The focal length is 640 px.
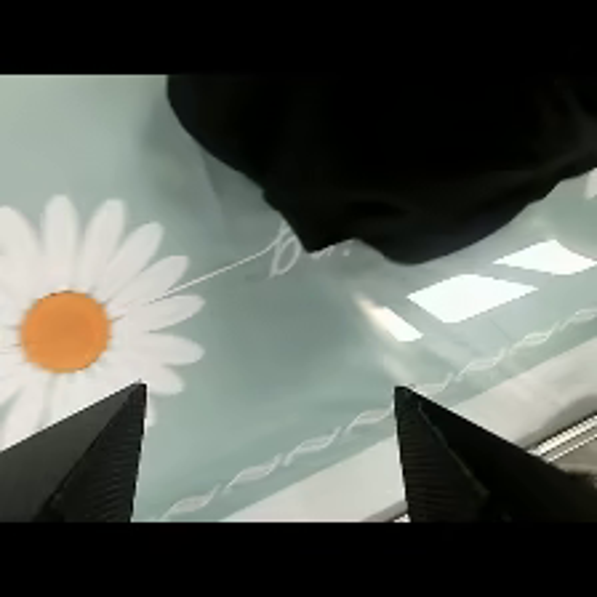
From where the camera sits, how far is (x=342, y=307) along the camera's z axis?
320 mm

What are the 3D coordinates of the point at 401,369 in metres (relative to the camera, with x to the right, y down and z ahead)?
(0.066, 0.032, 0.345)

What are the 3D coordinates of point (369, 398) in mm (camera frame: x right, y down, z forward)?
(49, 48, 344)

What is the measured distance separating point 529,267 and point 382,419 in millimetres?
115

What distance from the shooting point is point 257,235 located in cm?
29.4

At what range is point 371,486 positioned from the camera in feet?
1.19

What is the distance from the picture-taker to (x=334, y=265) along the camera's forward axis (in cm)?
31.1

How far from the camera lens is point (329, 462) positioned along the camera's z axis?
0.35 metres

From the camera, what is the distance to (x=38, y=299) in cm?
27.0

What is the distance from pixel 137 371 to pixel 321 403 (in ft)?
0.32

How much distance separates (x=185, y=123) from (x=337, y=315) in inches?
4.71

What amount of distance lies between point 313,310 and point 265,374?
4.0 centimetres

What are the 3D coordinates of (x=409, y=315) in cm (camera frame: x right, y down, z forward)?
(6.8, 0.4, 33.5)

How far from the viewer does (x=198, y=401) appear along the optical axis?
1.017 feet

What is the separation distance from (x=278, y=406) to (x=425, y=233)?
0.11 meters

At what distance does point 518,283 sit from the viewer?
0.35m

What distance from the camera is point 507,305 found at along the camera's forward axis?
1.160ft

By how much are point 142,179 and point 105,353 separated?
0.08 metres
